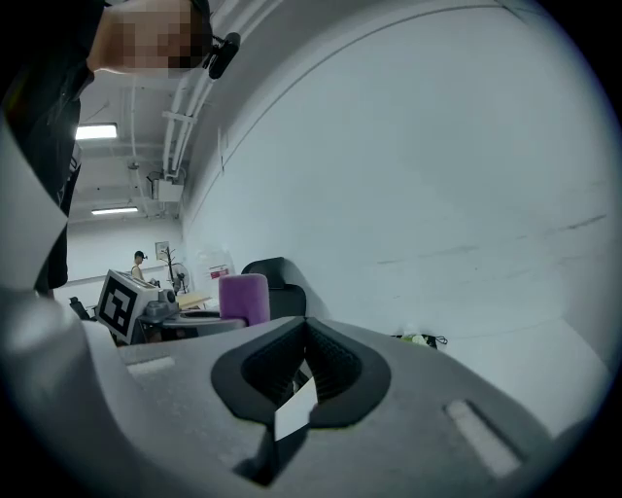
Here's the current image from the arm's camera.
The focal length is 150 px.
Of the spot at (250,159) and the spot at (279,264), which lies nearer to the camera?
The spot at (279,264)
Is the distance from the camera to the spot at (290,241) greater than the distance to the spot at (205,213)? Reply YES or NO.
NO
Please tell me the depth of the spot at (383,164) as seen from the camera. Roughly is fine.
About 43 centimeters
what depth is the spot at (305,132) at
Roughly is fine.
About 61 centimeters
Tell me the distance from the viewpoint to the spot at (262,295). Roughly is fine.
About 19 centimeters
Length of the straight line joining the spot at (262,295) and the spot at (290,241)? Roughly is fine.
About 58 centimeters
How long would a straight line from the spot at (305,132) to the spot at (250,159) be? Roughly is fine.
About 52 centimeters
